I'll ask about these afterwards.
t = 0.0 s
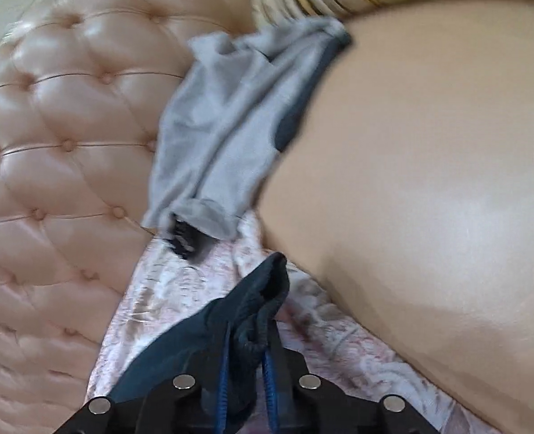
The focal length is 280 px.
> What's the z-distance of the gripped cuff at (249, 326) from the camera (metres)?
0.100
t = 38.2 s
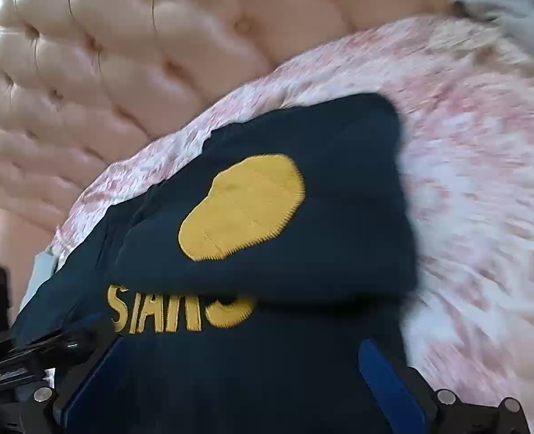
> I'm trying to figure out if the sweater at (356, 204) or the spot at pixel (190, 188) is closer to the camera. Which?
sweater at (356, 204)
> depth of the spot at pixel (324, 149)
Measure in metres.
0.157
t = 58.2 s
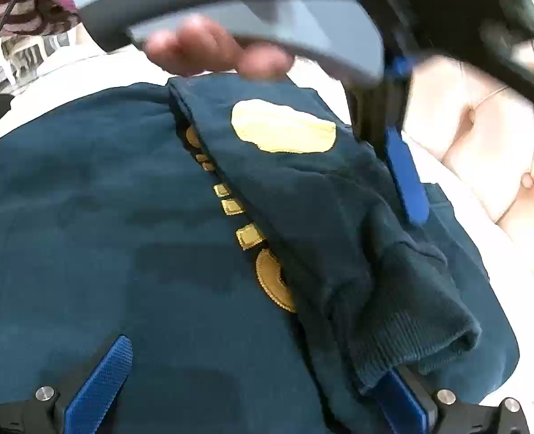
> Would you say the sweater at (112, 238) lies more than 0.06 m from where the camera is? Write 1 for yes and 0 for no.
1
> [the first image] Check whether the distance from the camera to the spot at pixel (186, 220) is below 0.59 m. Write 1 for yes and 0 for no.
1
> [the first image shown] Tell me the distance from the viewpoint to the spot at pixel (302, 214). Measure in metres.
0.178
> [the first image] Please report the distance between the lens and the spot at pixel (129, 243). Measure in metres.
0.416
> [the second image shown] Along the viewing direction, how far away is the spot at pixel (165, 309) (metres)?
0.187
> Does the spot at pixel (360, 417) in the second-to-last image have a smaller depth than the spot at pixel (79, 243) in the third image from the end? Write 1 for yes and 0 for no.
1
